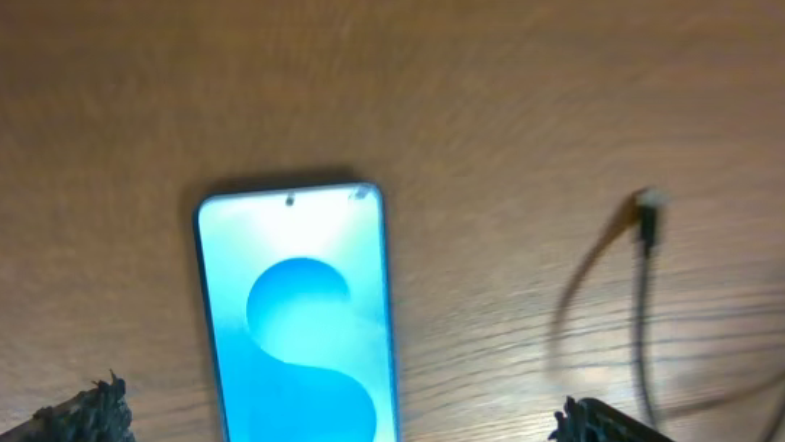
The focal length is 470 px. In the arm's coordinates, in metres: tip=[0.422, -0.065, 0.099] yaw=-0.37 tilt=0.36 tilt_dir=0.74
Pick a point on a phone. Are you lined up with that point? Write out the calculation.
Phone: at (290, 242)
Going straight down, the gripper lands at: (310, 303)
Offset right in the picture ≈ -0.008 m
Offset up in the picture ≈ 0.025 m
Picture right, in the arm's axes = (cos(yaw), sin(yaw)) = (cos(-0.37), sin(-0.37)) = (0.932, -0.362)
Picture up, in the arm's axes = (-sin(yaw), cos(yaw)) = (0.362, 0.932)
Move = offset right × picture right + offset up × picture up = -0.008 × (0.932, -0.362) + 0.025 × (0.362, 0.932) = (0.002, 0.026) m
New position = tip + move = (0.422, -0.065) + (0.002, 0.026) = (0.424, -0.039) m
Length of the move = √(0.002² + 0.026²) = 0.026 m
Lined up (within 0.02 m)? 0.026 ≥ 0.02, so no
